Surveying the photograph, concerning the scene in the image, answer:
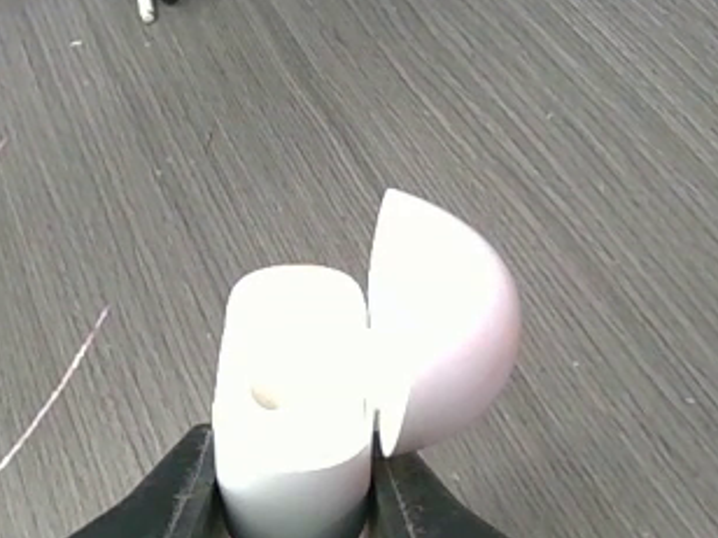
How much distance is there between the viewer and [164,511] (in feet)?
0.34

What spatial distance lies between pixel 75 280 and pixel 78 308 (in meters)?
0.01

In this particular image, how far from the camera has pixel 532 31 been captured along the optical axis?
0.35 m

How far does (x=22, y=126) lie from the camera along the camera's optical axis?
369 mm

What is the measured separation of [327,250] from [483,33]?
108mm

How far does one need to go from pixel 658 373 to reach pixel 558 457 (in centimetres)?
3.8

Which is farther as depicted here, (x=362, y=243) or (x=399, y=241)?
(x=362, y=243)

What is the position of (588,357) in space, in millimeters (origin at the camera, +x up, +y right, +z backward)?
(-26, 67, -270)

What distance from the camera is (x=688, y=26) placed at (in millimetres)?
334

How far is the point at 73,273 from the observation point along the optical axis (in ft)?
1.06

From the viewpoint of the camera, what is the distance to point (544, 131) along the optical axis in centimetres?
31.9

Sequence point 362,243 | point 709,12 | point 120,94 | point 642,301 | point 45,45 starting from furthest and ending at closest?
point 45,45, point 120,94, point 709,12, point 362,243, point 642,301

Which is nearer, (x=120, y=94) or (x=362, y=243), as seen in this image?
(x=362, y=243)

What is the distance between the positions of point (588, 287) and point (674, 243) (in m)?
0.03

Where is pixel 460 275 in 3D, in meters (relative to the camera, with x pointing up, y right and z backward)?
(-0.001, 0.013, -0.116)

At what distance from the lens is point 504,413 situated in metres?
0.26

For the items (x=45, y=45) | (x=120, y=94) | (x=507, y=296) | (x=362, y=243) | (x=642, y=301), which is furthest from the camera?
(x=45, y=45)

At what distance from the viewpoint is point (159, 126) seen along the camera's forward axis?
355mm

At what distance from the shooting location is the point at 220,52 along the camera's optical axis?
37.1 centimetres

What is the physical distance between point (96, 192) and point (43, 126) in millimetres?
48

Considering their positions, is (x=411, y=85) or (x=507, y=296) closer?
(x=507, y=296)

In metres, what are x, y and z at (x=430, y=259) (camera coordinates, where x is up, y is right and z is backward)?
(0.001, 0.009, -0.118)
